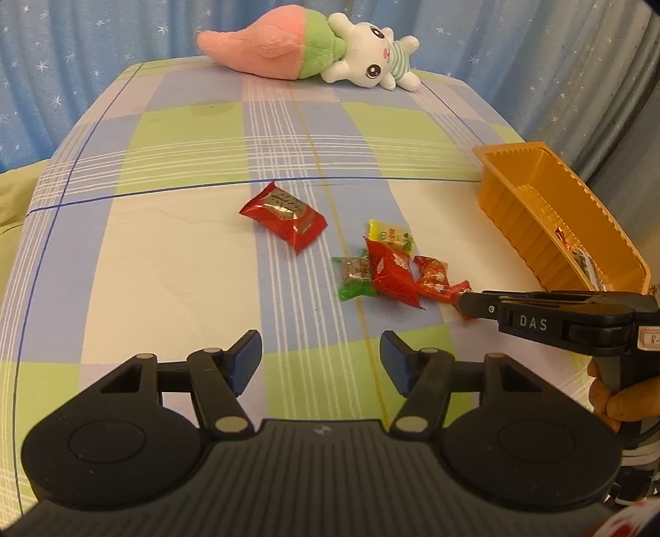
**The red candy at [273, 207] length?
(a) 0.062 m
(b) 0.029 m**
a

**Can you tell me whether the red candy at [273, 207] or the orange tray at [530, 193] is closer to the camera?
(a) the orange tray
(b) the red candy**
b

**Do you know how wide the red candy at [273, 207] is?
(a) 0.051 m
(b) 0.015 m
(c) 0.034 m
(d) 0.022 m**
c

